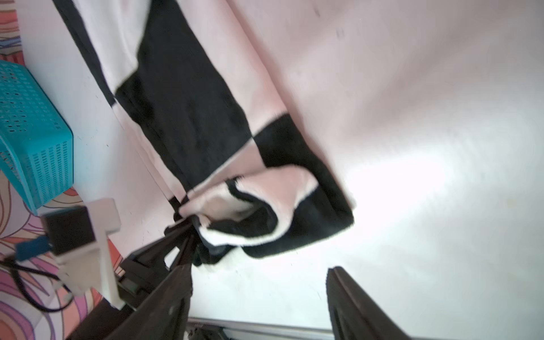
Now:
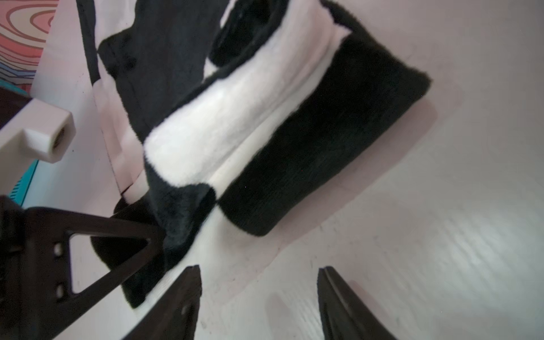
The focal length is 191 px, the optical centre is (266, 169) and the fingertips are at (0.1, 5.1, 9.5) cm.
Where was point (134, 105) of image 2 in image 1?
[162, 149]
